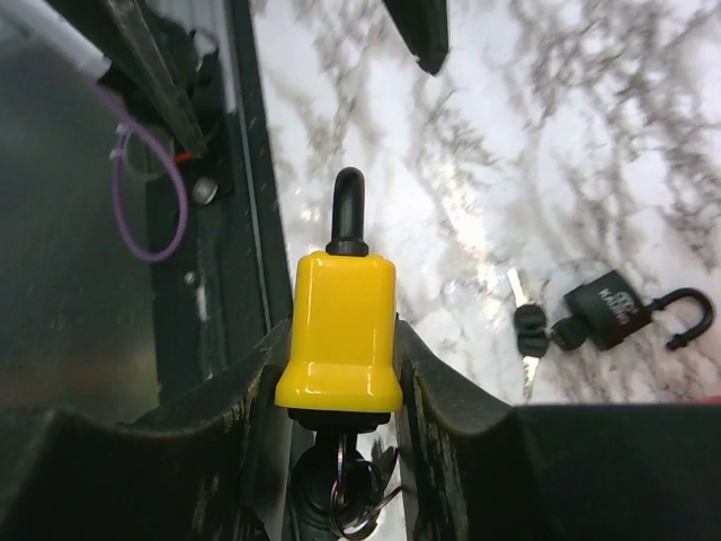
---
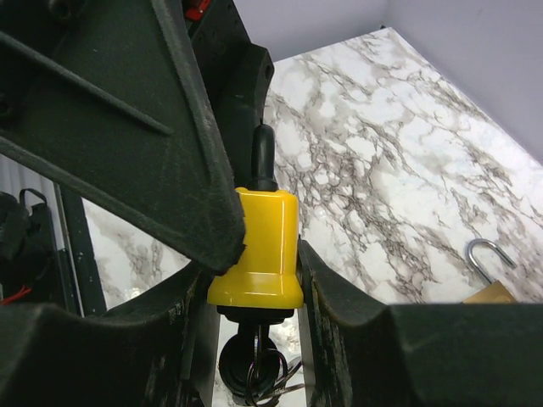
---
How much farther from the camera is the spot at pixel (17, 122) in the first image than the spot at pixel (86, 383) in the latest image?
55 cm
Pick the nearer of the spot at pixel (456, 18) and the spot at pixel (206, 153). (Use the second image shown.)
The spot at pixel (206, 153)
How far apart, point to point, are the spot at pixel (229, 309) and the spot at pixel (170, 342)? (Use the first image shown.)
7 cm
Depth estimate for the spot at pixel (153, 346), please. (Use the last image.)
6 cm
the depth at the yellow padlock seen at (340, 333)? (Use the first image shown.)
9 cm
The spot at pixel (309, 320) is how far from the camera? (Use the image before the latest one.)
10 cm
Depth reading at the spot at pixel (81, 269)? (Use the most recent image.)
47 cm
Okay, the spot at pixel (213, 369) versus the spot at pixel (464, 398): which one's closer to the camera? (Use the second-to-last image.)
The spot at pixel (464, 398)
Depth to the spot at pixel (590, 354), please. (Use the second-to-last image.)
38 cm
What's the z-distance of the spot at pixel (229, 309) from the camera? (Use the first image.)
47 cm
